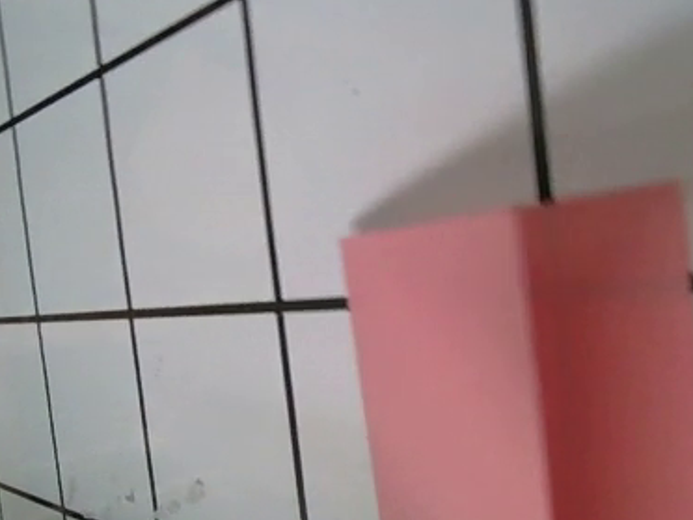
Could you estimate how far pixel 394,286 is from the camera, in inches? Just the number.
7.3
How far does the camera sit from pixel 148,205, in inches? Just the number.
11.4
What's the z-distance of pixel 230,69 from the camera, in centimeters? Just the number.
24.3
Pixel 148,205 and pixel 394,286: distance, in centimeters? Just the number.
13.8
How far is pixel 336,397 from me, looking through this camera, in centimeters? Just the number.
21.9
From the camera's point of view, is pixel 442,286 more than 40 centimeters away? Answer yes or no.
no
